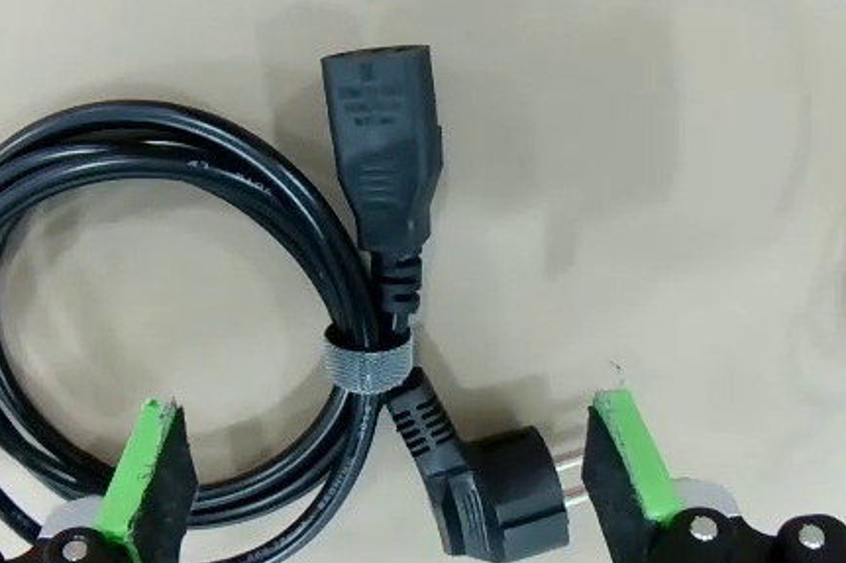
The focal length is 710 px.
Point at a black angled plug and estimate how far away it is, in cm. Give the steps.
Position in the image: (499, 499)
Endpoints: (426, 488), (543, 442)
Size in the image = √((543 − 426)² + (488 − 442)²) = 126 px
Real size ≈ 3.4 cm
Distance from the camera = focal length × real size / size in the image = 710 × 3.4 / 126 = 19.2 cm
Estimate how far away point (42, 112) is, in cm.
15.8
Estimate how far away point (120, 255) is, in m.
0.172
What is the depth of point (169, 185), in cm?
16.8
